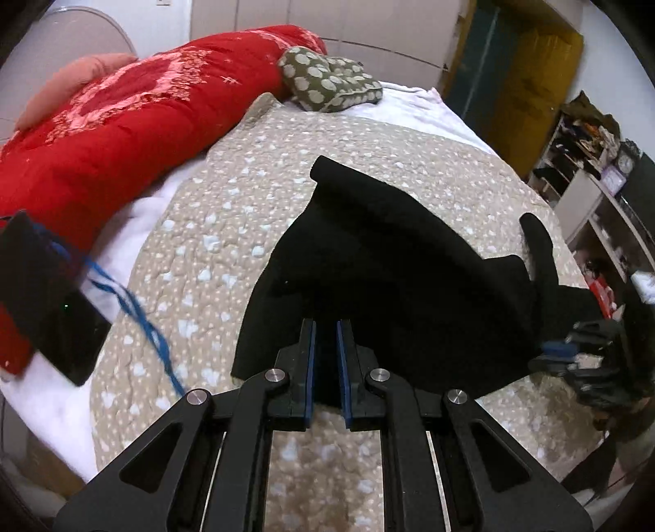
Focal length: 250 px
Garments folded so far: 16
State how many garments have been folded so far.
So far, 16 garments have been folded.
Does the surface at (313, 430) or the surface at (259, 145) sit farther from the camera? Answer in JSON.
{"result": "surface at (259, 145)"}
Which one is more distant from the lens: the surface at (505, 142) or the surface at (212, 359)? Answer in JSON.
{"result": "surface at (505, 142)"}
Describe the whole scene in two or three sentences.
A robot gripper with two dark jaws reaches over a bed where a black garment lies crumpled on a light, patterned quilt. Rolled red bedding and a green patterned pillow are at the far side of the bed. A wooden door and cluttered shelves can be seen in the background on the right.
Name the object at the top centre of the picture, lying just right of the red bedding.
A green patterned pillow
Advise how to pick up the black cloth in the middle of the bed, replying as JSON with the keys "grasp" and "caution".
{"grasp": "Pinch a raised fold or loose edge of the fabric between the jaws and lift slowly", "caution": "Avoid catching the quilt underneath along with the cloth"}
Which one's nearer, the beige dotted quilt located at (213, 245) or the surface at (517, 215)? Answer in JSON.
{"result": "beige dotted quilt located at (213, 245)"}
